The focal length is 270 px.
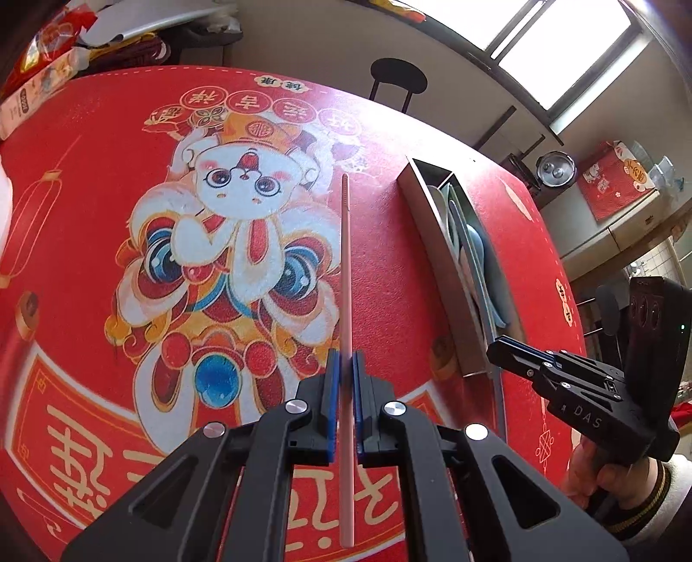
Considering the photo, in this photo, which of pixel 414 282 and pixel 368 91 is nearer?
pixel 414 282

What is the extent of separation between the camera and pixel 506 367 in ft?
0.524

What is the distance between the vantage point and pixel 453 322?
26.4cm

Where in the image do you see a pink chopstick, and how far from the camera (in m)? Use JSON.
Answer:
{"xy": [345, 260], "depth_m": 0.151}

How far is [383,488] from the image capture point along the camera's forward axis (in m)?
0.176

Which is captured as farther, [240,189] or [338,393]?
[240,189]

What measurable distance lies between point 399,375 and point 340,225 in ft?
0.522

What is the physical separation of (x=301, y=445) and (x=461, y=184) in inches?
15.11

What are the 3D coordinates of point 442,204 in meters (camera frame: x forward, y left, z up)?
(0.322, -0.130, 0.109)

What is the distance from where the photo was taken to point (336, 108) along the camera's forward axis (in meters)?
0.382

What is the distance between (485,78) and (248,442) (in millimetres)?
1522

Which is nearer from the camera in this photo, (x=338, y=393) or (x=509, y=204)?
(x=338, y=393)

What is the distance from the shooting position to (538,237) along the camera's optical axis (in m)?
0.508

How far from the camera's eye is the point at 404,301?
262 millimetres

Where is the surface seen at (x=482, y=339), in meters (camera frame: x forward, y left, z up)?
(0.229, -0.133, -0.050)

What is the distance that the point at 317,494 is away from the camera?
157 mm

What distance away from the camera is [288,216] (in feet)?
0.822

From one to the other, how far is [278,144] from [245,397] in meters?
0.284
